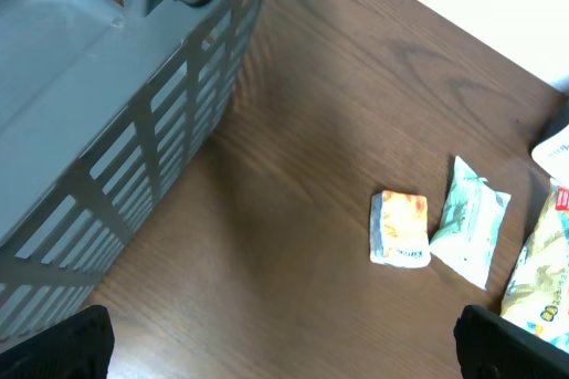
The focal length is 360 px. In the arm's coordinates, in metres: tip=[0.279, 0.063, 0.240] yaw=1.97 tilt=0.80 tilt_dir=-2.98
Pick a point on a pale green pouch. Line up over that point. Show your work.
Pale green pouch: at (463, 242)
Where the gripper would land: (213, 320)
Error right in the picture ~ 0.242 m
Error up in the picture ~ 0.076 m
Picture right, in the arm's axes = (cos(yaw), sin(yaw)) = (cos(1.97), sin(1.97)) = (-0.389, 0.921)
Picture up, in the arm's axes = (-sin(yaw), cos(yaw)) = (-0.921, -0.389)
Move = error right * picture right + error up * picture up = 0.242 * (-0.389, 0.921) + 0.076 * (-0.921, -0.389) = (-0.164, 0.193) m
Target = tip + move = (0.279, 0.063) + (-0.164, 0.193) = (0.115, 0.256) m
Distance to move = sqrt((-0.164)**2 + 0.193**2) = 0.253 m
Lined up already (within 0.02 m)? 0.253 >= 0.02, so no
